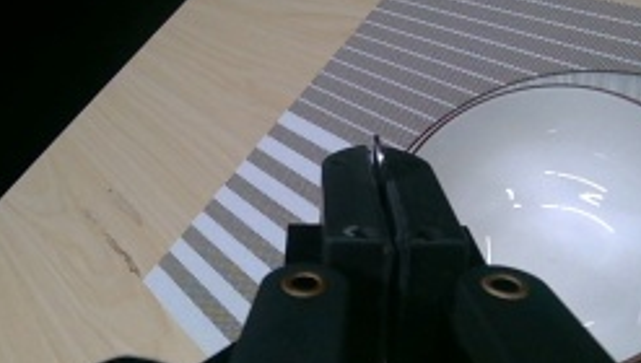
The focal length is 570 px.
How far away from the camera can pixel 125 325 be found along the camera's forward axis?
361 mm

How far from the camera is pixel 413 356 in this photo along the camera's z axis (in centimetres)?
8.1

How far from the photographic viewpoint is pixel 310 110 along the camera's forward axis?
0.384 metres

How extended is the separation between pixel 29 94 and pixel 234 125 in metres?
0.536

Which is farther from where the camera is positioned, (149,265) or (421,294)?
(149,265)

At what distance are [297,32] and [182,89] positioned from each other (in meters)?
0.106

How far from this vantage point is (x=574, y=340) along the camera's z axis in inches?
2.45

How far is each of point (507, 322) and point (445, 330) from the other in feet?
0.049

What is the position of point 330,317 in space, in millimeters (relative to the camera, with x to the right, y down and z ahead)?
(1, 16, 67)

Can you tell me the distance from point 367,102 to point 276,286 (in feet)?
0.989

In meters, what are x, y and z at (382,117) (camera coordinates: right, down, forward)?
(0.039, -0.040, 0.353)

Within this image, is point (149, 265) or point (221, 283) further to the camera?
point (149, 265)

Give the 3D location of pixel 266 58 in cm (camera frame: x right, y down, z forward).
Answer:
(-4.2, -9.6, 43.3)

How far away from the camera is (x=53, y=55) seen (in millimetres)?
815

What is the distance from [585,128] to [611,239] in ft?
0.161

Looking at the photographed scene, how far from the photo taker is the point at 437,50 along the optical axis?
361mm

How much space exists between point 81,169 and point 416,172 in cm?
42.5

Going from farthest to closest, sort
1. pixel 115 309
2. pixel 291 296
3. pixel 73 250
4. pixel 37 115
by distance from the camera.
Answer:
pixel 37 115 > pixel 73 250 > pixel 115 309 > pixel 291 296

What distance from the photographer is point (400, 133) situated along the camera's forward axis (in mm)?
341

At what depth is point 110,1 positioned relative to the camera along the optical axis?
2.865 ft

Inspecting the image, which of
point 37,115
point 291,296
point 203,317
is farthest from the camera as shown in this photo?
point 37,115

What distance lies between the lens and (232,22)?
47.7 centimetres

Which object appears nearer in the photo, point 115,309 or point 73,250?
point 115,309
